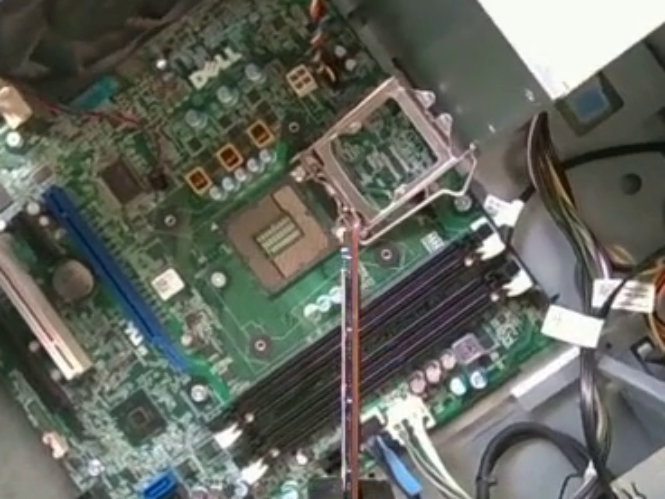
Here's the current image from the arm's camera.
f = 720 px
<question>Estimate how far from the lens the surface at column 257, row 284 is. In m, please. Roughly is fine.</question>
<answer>roughly 0.34m</answer>
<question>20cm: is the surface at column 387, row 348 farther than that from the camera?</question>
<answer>yes</answer>
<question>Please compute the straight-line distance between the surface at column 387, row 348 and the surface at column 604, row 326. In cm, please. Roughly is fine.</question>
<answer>roughly 10cm</answer>
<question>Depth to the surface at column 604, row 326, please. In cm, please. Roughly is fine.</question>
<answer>roughly 33cm</answer>
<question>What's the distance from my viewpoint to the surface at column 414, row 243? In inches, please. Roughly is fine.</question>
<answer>roughly 13in</answer>
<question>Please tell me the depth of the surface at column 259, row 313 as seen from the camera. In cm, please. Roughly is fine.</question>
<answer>roughly 35cm</answer>
